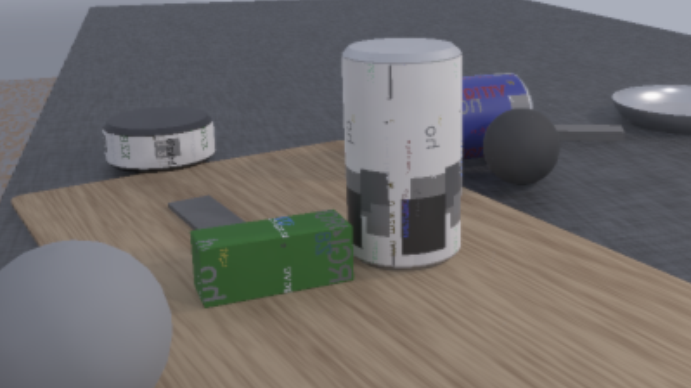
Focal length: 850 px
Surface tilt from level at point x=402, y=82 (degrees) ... 90
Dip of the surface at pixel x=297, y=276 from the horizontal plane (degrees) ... 90
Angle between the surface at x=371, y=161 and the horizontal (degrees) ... 90
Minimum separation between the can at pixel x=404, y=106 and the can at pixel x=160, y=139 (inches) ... 8.2
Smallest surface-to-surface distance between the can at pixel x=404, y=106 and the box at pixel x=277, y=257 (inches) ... 0.3
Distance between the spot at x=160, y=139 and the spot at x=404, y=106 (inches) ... 11.0
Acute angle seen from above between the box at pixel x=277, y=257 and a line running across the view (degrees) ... 19
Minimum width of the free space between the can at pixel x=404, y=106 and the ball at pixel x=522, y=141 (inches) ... 3.9
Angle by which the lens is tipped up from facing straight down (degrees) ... 72
